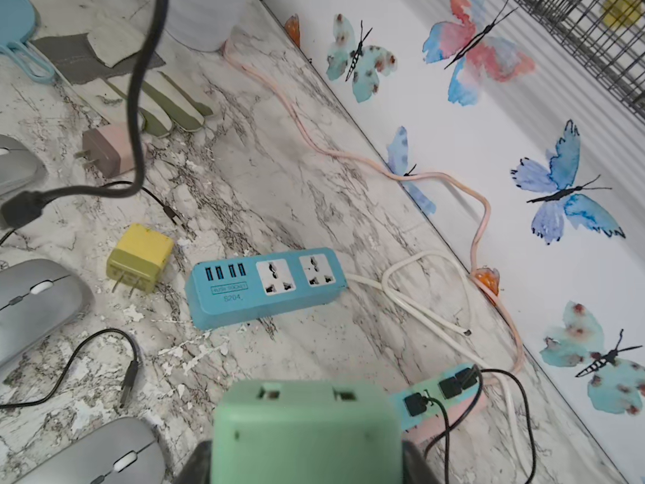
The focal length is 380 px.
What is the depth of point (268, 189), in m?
0.46
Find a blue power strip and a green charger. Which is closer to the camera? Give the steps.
Blue power strip: at (246, 288), depth: about 34.0 cm
Green charger: at (306, 446), depth: about 7.5 cm
Depths: 7.5 < 34.0
Closer: green charger
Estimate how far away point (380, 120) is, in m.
0.63
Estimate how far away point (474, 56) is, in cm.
50.2
